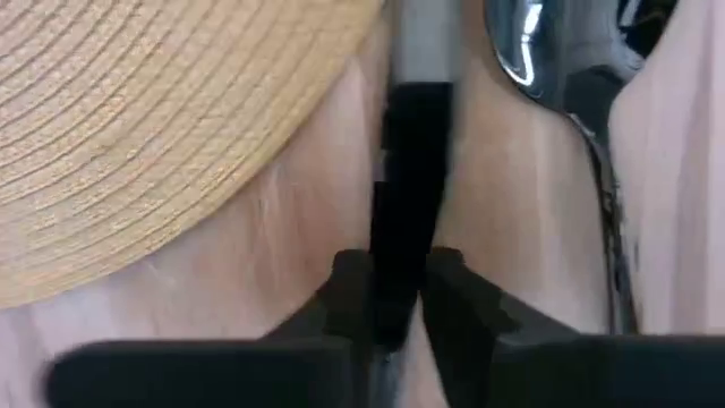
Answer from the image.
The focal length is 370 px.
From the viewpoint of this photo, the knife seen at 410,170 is 3.6 inches away.
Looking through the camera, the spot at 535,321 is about 2.4 inches away.
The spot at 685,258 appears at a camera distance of 3.6 inches.
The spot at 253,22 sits 3.4 inches from the camera.
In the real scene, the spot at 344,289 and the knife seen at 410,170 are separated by 1.4 inches, point to point.
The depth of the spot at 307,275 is 3.9 inches.
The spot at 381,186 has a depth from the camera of 3.6 inches.
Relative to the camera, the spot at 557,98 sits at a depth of 3.4 inches.
